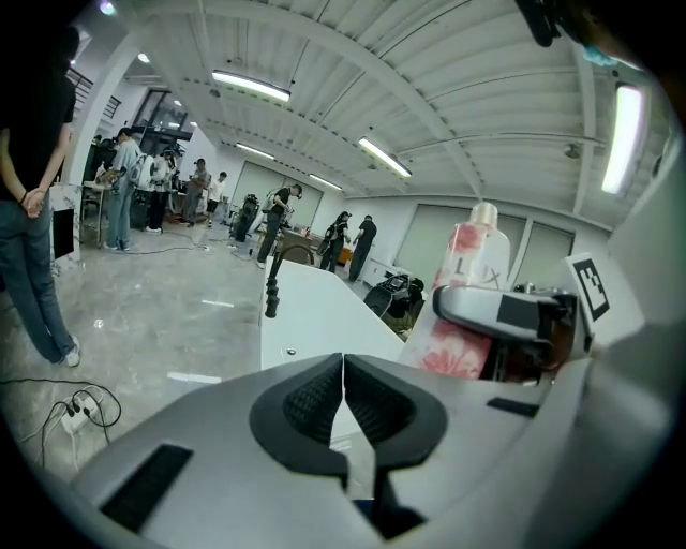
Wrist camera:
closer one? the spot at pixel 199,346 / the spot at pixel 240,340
The spot at pixel 199,346.
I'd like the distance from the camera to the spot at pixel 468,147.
5.5 feet.
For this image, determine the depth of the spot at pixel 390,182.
12.0 feet.
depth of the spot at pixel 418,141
6.8 feet.
